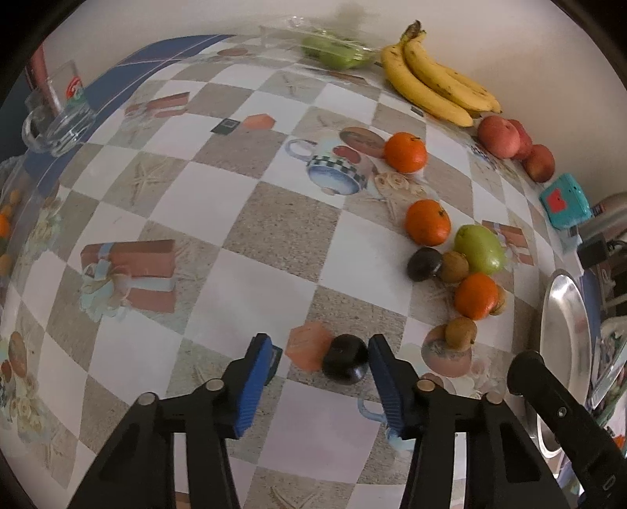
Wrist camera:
Query: Relative to the camera, is the desk at <250, 270> farther off than the dark plum at <344, 364>? Return a boolean.
Result: True
Query: depth of point <226, 124>
Measure in centimeters. Round it.
Result: 18
Query: Could you estimate how far point <148, 300> is from the camera in centimeters? Round it.
Result: 13
Query: Is point <217, 398> farther from the camera than point <370, 89>, or is it the other way around?
Result: point <370, 89>
Query: For this photo, is point <345, 123> or point <295, 279> closer to the camera?
Result: point <295, 279>
